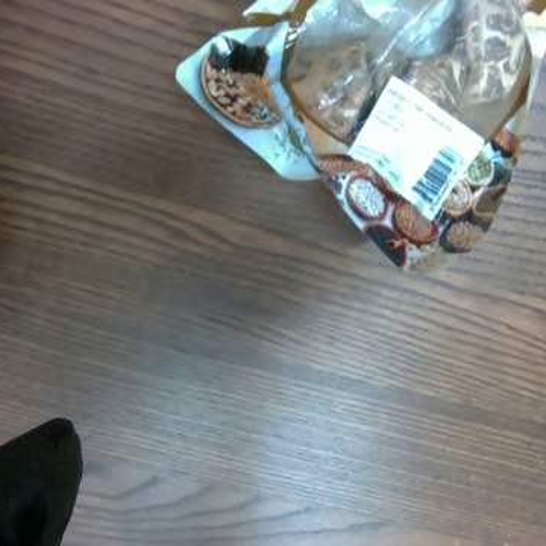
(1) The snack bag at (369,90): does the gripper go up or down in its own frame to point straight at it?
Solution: up
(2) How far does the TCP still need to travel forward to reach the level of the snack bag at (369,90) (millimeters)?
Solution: 135 millimeters
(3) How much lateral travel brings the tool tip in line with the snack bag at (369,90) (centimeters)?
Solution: 1.5 centimeters right
